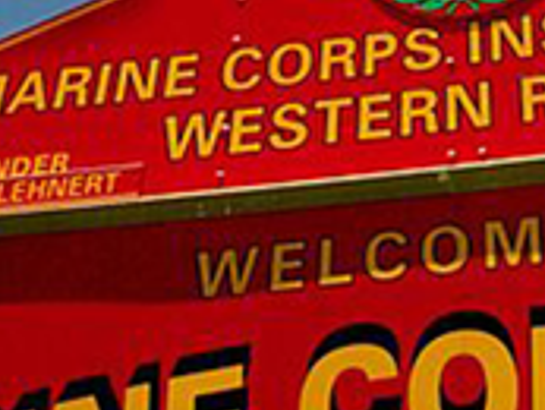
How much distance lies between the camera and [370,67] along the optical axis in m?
5.81

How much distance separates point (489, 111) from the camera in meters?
5.49

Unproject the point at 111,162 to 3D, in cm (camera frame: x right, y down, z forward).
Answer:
(-66, -17, 586)

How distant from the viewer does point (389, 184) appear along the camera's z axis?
502 centimetres

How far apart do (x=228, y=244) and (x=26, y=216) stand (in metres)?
0.80

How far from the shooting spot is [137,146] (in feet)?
19.3

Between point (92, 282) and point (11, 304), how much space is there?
1.02 ft

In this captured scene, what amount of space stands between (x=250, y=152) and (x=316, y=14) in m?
0.78

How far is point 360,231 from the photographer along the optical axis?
5.01 m

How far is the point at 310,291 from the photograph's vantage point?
4.94 metres

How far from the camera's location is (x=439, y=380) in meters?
4.60

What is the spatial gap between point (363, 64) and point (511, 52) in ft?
2.10

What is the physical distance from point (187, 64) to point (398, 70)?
3.14 ft

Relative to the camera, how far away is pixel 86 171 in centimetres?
586

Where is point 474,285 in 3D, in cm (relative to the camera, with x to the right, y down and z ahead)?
(72, 28, 476)

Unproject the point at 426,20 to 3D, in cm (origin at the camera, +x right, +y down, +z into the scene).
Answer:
(67, -80, 587)

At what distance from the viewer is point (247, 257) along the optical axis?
5.07m

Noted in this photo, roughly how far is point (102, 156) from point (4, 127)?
0.48m
